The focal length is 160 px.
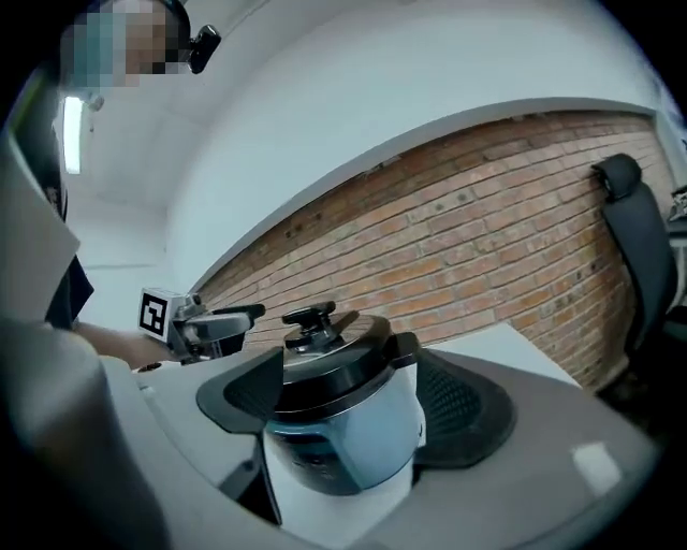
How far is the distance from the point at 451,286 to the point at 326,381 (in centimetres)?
51.2

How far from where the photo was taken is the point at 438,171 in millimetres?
479

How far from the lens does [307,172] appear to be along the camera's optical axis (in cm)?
54.1

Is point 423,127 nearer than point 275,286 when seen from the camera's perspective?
Yes

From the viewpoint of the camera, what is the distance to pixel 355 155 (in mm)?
462

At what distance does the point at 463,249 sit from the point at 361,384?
523 mm

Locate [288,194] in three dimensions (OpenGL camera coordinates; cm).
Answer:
(-22.4, 29.6, -58.2)

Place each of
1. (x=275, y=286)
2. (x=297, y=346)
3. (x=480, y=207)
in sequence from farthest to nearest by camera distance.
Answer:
(x=275, y=286)
(x=480, y=207)
(x=297, y=346)

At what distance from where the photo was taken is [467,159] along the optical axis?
1.407ft

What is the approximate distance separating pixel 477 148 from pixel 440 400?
0.751m

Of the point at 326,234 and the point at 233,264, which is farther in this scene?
the point at 233,264

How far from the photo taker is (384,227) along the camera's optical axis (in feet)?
1.877

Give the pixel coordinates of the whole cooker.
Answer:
[339, 431]

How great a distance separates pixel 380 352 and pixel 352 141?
0.606 meters

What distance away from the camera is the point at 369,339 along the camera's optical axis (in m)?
0.196

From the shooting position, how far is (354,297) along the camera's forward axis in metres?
0.632

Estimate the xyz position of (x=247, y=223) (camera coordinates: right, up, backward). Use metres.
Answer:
(-0.473, 0.224, -0.697)

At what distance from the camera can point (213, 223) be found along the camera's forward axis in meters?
0.867
